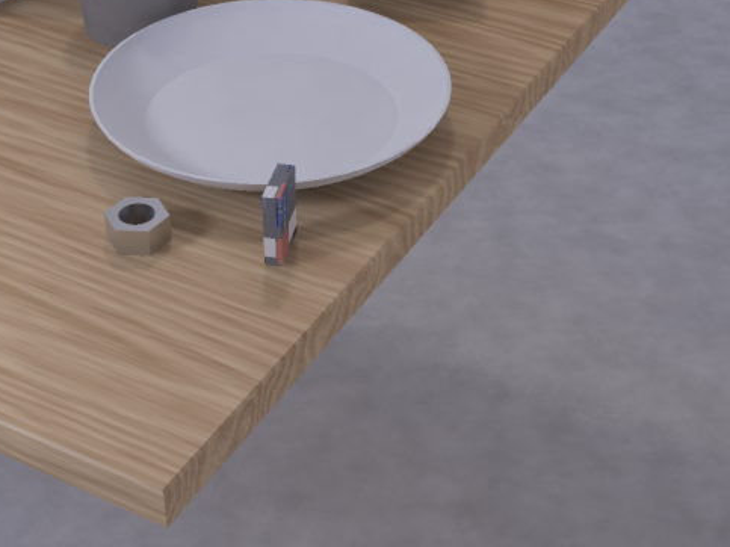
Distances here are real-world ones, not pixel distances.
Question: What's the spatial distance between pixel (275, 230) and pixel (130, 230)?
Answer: 9.8 centimetres

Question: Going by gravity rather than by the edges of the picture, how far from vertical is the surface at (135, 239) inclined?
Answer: 1°

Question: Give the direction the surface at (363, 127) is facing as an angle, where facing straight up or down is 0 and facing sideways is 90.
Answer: 0°

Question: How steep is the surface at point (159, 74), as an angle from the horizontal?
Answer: 29°

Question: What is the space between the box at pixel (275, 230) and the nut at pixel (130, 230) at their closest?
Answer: 6.9 centimetres

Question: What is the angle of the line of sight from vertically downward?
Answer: 52°

